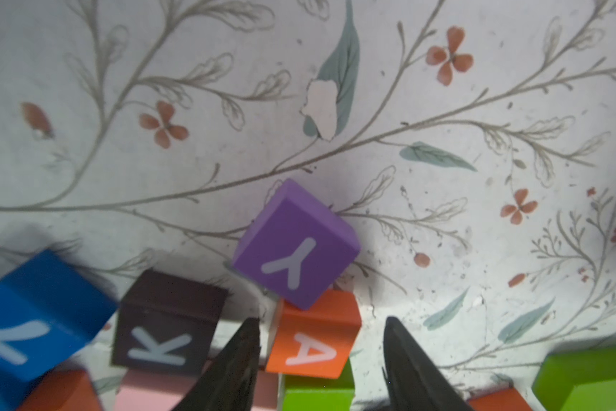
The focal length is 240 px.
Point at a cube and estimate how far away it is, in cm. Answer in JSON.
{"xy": [170, 310], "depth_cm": 8.0}
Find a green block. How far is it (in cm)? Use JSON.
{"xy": [309, 393], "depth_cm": 9.8}
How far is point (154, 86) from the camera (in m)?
0.070
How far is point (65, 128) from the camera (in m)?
0.072
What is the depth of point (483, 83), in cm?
8.0
